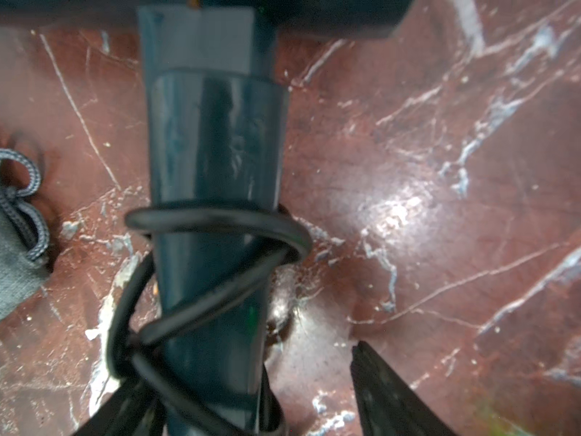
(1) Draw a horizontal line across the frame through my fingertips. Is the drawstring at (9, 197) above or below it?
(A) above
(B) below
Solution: (A)
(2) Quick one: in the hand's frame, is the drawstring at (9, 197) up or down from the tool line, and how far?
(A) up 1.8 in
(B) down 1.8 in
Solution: (A)
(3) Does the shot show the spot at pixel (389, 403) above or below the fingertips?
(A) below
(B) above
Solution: (A)
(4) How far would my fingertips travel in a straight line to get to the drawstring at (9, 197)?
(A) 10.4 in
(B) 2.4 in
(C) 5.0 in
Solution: (C)
